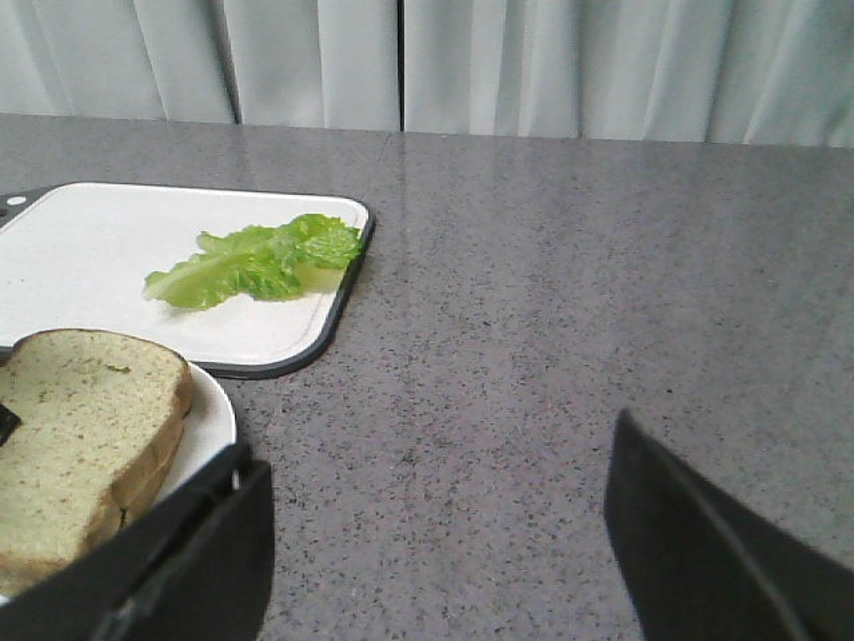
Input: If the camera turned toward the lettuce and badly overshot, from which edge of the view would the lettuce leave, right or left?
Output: Right
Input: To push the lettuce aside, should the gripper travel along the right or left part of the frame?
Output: Left
